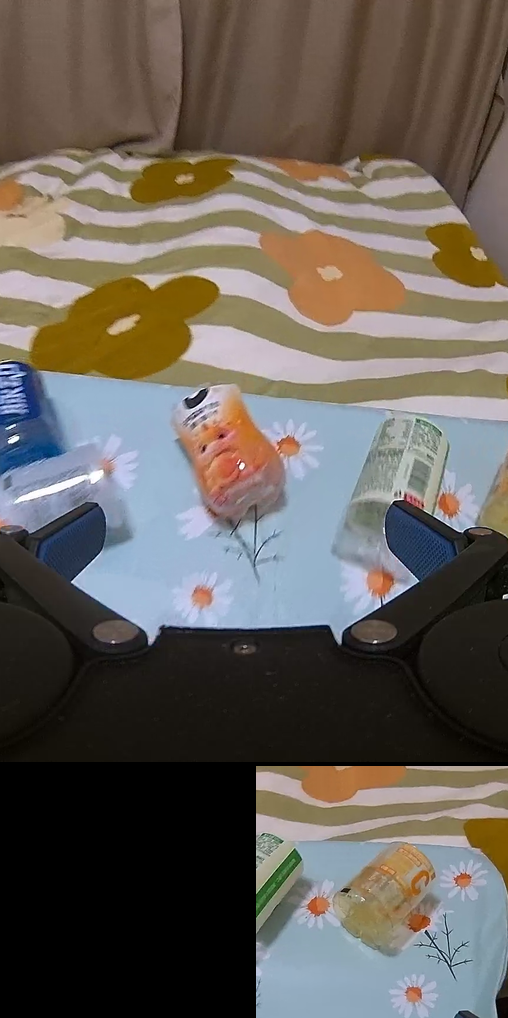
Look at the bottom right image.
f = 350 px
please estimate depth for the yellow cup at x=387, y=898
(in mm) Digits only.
277
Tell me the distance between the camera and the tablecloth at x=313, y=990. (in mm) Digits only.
279
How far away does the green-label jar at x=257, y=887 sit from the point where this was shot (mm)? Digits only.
279
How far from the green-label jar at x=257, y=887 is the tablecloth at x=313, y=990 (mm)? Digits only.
98
